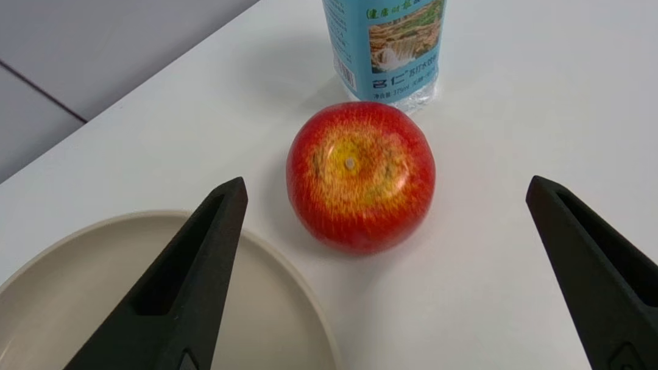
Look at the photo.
Edge to edge, the apple spans 70 millimeters.
